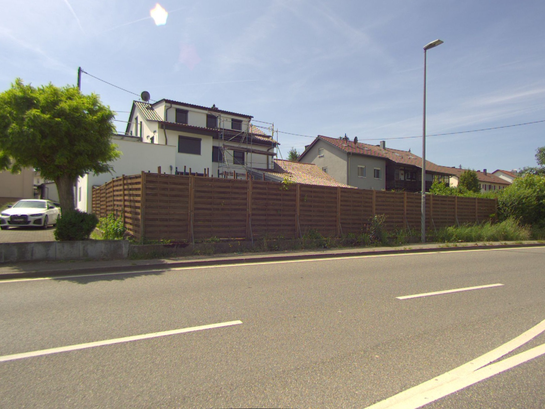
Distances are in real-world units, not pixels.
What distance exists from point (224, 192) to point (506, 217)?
50.0 ft

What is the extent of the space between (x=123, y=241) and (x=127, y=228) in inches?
58.4

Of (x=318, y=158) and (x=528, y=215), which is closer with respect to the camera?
(x=528, y=215)

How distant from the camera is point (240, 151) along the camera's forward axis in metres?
28.9

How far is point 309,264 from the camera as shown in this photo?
8.38m

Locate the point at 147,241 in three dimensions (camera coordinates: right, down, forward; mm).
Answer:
(-3339, 939, 8810)

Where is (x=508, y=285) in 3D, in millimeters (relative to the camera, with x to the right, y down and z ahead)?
(4694, 1544, 6873)

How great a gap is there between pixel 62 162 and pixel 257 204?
550 centimetres

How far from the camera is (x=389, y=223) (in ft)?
46.2

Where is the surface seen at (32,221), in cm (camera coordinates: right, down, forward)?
(-1147, 77, 1556)

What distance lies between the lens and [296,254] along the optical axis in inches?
379

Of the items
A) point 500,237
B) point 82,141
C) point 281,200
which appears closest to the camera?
point 82,141

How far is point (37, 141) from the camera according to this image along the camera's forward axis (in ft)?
24.4

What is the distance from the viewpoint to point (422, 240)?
14440mm

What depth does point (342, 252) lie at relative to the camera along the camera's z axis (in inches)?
410

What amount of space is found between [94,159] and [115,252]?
9.15 feet

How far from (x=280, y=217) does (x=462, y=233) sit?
921 cm

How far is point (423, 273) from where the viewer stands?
7759 mm

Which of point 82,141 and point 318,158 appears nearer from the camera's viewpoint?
point 82,141

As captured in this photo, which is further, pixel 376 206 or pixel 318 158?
pixel 318 158

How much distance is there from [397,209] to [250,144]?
686 inches

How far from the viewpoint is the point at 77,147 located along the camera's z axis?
319 inches

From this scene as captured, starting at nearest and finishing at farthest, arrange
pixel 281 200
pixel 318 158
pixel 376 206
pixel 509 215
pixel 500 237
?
pixel 281 200
pixel 376 206
pixel 500 237
pixel 509 215
pixel 318 158
